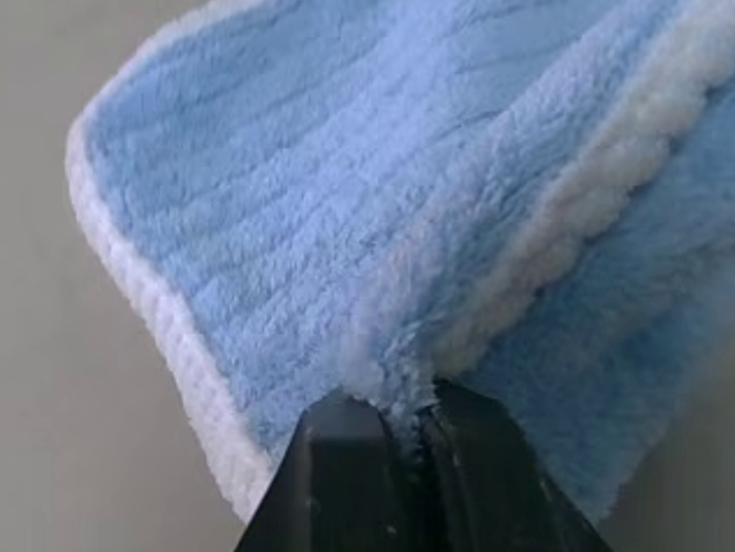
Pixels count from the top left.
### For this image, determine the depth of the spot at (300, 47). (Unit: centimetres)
14.6

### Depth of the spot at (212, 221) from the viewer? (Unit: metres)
0.126

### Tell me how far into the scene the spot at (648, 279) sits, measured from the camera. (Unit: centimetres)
10.8

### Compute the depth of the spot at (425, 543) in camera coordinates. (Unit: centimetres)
7.3

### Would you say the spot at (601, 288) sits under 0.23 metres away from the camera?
Yes

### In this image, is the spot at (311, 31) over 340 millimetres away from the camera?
No

